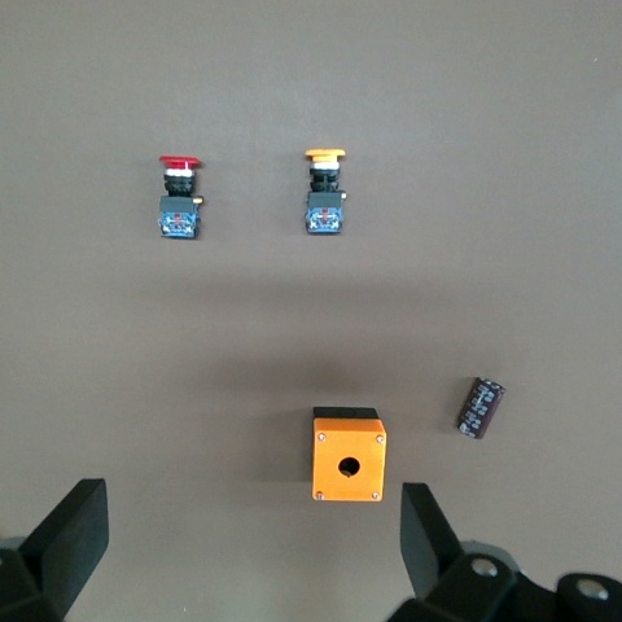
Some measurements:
Centering the tool tip on the orange box at x=346, y=458 calls for a sideways translation of 7.1 cm to the right.
Projected onto the approach axis, the distance from the fingertips to the orange box at x=346, y=458 comes to 34.5 cm.
